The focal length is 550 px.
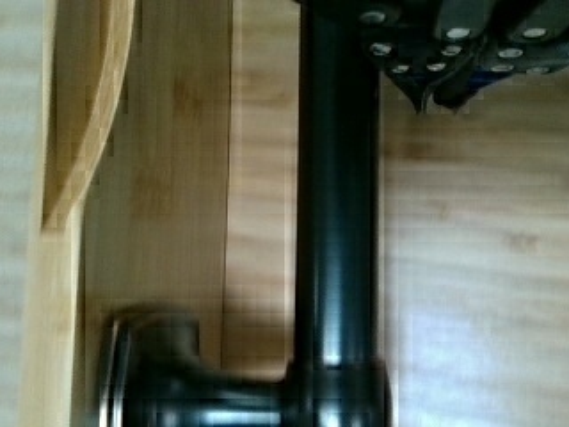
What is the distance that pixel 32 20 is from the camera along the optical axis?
23.7 cm

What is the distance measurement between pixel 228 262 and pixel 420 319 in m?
0.074

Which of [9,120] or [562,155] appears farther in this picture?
[9,120]

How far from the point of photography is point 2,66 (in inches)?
9.36

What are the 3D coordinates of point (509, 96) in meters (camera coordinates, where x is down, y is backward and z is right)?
(-0.042, -0.191, 0.080)

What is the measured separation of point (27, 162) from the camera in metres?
0.228

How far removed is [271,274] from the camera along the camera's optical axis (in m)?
0.205

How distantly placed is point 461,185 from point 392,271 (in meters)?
0.039

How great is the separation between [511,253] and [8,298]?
19.0 cm

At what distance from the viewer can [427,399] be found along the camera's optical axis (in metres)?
0.188

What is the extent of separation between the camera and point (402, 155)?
0.198 metres

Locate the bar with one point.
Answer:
(338, 221)

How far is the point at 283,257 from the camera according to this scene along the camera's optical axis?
20.4 cm

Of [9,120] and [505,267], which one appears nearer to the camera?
[505,267]

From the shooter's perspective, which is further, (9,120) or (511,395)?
(9,120)

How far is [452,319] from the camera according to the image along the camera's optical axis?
7.42 inches

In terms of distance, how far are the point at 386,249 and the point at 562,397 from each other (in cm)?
7.6

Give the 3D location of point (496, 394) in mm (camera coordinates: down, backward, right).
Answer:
(61, -183, 72)
